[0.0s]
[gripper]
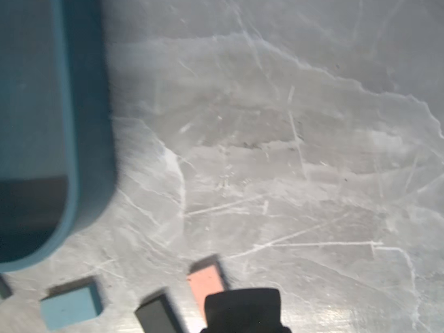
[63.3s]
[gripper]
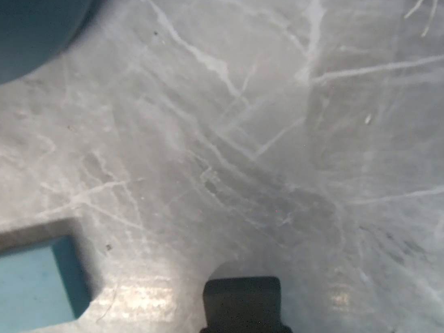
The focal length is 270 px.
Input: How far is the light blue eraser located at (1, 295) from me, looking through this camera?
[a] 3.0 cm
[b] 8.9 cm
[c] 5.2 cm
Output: [b]
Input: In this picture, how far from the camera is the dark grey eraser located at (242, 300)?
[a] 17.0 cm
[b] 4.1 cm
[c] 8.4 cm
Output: [c]
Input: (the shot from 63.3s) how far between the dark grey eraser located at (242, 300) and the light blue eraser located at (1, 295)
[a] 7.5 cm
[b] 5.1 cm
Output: [a]
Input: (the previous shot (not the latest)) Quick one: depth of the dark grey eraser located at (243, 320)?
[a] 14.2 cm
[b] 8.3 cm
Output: [b]
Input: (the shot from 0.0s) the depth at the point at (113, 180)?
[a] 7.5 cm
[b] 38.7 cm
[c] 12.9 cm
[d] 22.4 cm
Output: [d]
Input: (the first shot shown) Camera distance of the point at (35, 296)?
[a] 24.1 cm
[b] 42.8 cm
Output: [a]
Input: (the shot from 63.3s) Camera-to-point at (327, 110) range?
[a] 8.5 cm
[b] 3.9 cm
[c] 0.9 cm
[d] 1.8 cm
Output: [a]
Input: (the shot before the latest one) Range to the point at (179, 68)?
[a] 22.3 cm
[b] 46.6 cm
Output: [a]
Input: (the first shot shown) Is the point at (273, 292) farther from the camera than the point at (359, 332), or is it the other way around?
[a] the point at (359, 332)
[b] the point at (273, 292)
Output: [a]
